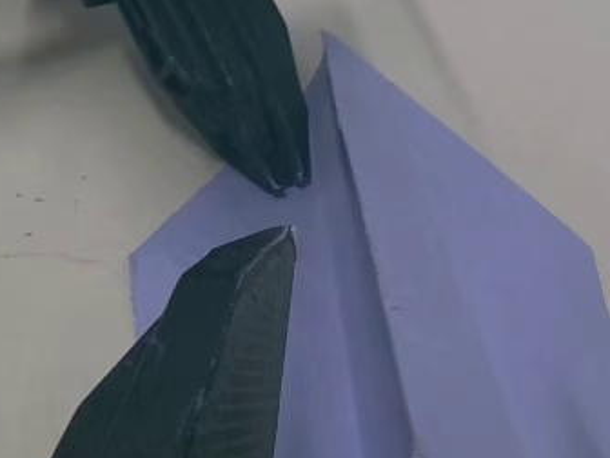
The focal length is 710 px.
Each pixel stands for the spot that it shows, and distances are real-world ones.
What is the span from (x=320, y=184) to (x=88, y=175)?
0.056 metres

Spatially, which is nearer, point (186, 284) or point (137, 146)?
point (186, 284)

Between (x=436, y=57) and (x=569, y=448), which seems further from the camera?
(x=436, y=57)

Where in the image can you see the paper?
[447,298]

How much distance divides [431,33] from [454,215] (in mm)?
97

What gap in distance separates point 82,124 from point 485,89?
12.6cm

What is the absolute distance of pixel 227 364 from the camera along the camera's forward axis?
72 mm

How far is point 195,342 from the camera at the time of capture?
0.072 m

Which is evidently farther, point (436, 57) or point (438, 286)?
point (436, 57)

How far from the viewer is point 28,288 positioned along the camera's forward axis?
163 millimetres

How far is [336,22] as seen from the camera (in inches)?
9.57

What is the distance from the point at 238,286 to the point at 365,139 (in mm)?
116

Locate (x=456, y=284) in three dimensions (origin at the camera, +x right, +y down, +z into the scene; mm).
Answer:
(35, 13, 162)

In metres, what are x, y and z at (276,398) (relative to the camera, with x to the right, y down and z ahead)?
(-0.003, 0.021, 0.091)

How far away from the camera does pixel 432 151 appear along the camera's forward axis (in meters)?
0.194

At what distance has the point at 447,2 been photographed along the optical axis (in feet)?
0.867

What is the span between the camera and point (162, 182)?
18.3 cm

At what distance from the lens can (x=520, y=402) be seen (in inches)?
5.70
